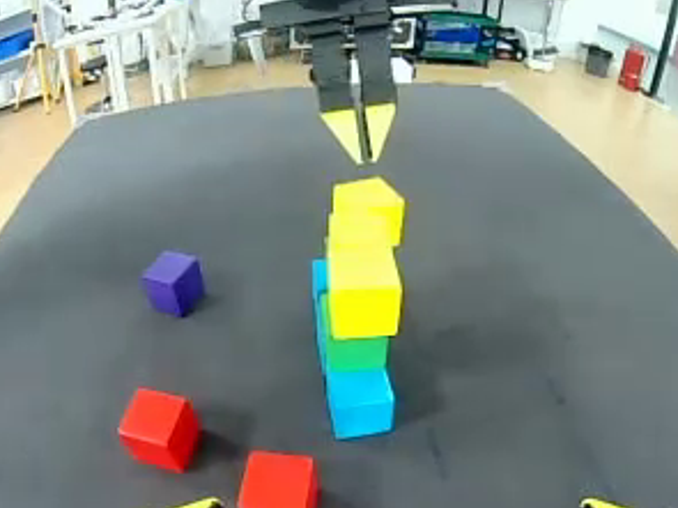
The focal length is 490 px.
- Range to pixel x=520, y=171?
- 49.7 cm
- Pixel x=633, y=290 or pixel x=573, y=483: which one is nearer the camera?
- pixel x=573, y=483
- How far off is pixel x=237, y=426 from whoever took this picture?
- 25.1 cm
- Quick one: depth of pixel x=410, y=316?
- 31.8 cm
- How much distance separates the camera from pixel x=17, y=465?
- 22.6 cm
